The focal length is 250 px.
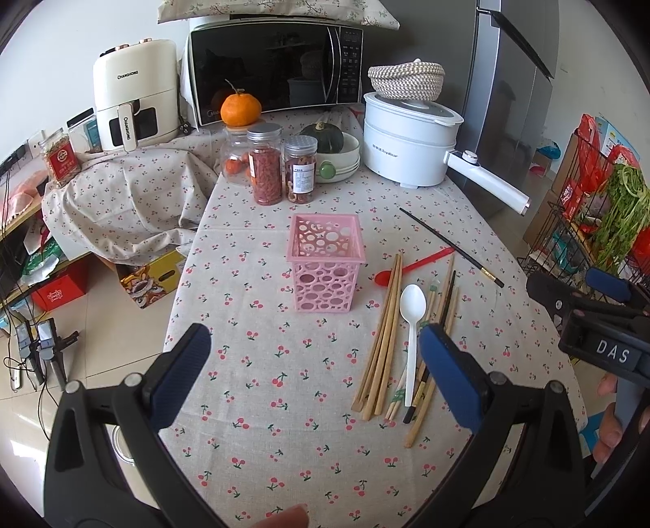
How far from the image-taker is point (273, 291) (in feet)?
1.080

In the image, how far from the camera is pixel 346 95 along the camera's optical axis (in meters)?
0.593

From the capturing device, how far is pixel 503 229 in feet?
3.048

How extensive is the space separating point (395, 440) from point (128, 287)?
0.706m

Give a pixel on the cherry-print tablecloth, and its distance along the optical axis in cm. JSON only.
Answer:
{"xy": [260, 365], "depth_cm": 25.5}

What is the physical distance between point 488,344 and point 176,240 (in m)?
0.725

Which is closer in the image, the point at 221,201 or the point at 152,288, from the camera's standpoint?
the point at 221,201

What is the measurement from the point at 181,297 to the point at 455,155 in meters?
0.564

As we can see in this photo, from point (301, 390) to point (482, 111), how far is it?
0.714m

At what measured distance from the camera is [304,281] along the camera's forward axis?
264mm

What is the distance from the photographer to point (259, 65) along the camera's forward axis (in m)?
0.443

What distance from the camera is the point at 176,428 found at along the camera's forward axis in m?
0.189

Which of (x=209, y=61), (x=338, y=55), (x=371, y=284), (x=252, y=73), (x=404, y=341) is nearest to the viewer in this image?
(x=404, y=341)

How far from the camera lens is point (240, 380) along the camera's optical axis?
0.241 meters

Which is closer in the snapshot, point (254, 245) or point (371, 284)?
point (371, 284)

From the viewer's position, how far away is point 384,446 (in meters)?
0.190

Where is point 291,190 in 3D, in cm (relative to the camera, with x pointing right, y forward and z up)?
(-4.3, 45.2, 12.0)

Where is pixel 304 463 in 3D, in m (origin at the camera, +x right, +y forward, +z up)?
(-0.010, 0.179, -0.200)
